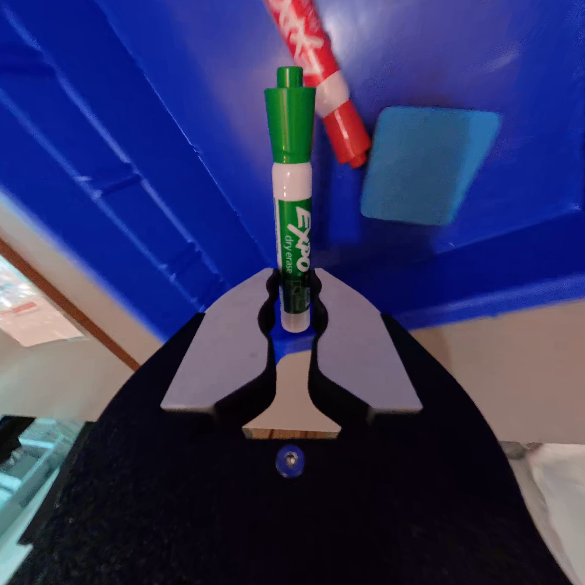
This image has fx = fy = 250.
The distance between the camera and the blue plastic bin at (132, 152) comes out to twelve centimetres.
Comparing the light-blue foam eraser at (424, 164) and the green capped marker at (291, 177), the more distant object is the light-blue foam eraser.
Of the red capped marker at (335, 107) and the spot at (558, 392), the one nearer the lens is the red capped marker at (335, 107).
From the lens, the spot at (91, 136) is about eleven centimetres away.
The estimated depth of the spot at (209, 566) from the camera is four centimetres.
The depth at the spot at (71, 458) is ninety-four centimetres.
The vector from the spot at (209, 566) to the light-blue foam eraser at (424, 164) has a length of fifteen centimetres.
